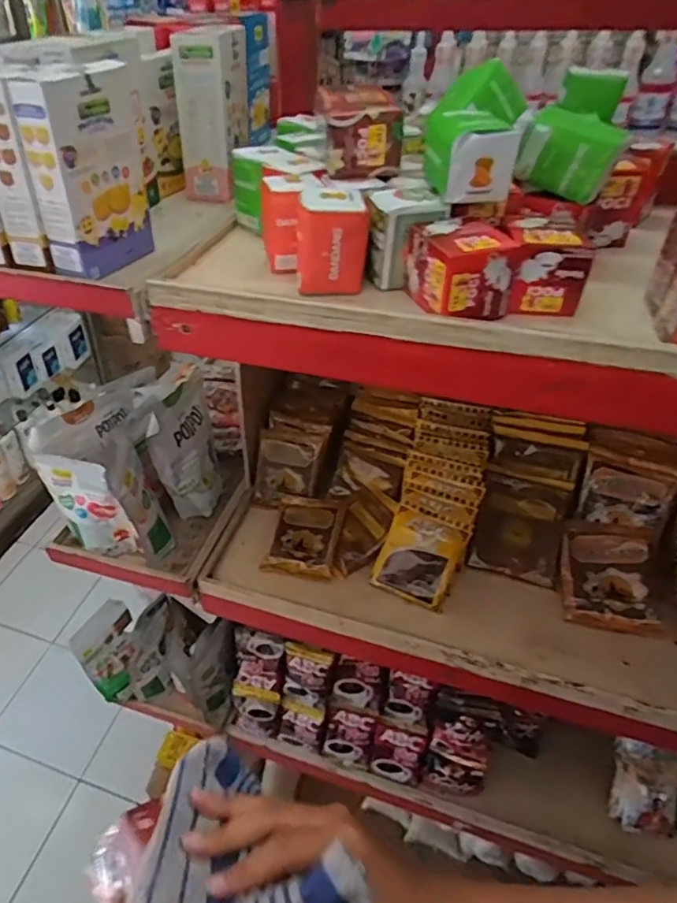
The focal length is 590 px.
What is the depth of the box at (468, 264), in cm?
46.0
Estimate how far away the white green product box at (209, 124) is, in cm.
70.2
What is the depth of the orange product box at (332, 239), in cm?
50.2
